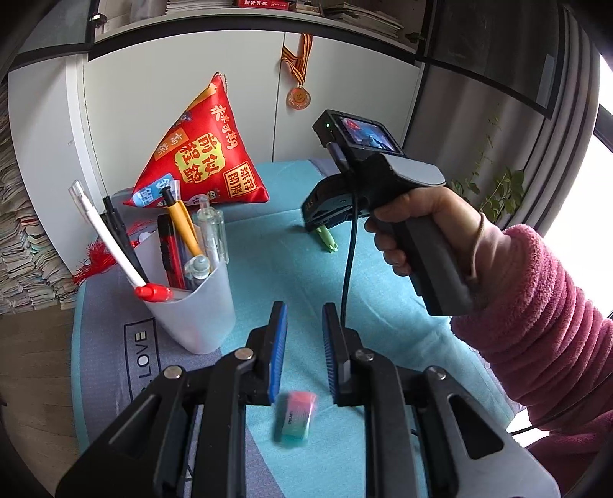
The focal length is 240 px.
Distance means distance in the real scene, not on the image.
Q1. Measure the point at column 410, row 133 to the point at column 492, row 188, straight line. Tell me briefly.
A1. Straight line: 43.5 cm.

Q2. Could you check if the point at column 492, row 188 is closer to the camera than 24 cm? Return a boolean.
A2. False

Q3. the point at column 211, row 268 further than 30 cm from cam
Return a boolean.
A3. False

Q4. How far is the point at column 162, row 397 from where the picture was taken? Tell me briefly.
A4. Roughly 5.2 cm from the viewpoint.

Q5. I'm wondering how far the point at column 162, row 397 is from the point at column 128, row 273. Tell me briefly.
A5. Just about 10.5 cm.

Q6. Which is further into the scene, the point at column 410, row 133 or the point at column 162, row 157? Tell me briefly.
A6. Probably the point at column 410, row 133.

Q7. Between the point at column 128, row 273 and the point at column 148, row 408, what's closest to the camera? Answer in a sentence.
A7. It's the point at column 148, row 408.

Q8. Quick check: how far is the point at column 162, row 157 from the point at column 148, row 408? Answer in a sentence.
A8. It's about 27.9 cm.

